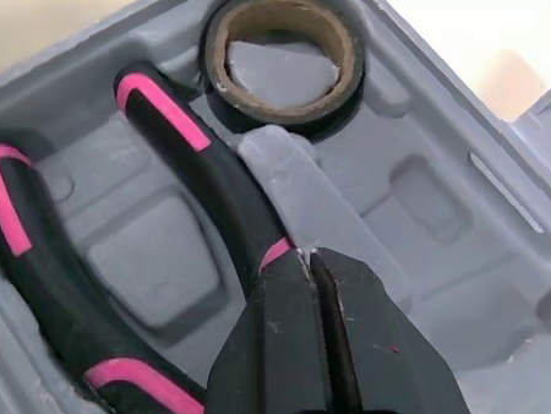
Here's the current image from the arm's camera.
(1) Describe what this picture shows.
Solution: A dark gripper reaches over a grey moulded plastic tray holding a roll of black tape and curved black handles with pink accents.
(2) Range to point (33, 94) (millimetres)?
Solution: roughly 111 mm
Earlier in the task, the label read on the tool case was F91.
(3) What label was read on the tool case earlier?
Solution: The label read on the tool case was F91.
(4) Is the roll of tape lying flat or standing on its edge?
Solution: Lying flat
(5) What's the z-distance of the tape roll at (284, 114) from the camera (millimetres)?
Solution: roughly 118 mm
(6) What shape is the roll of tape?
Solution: A round ring
